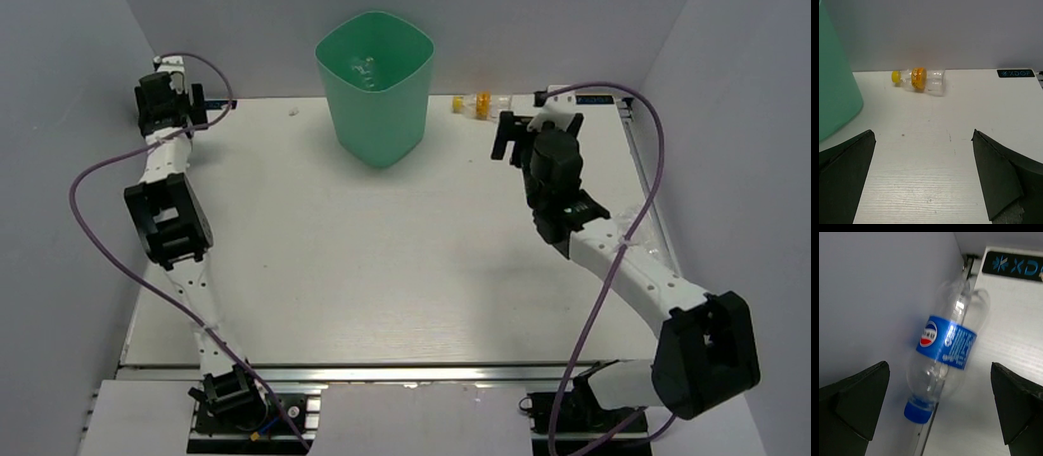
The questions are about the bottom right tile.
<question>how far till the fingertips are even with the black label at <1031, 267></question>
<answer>12.9 centimetres</answer>
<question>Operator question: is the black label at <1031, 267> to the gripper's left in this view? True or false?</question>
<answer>False</answer>
